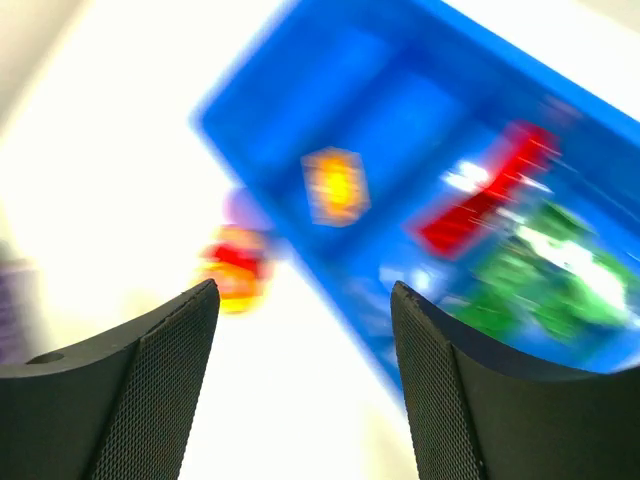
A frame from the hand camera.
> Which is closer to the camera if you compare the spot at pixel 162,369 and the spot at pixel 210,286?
The spot at pixel 162,369
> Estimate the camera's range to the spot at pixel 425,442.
101 mm
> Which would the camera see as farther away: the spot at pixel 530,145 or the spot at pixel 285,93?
The spot at pixel 285,93
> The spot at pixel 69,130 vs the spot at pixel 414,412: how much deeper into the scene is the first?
481 mm
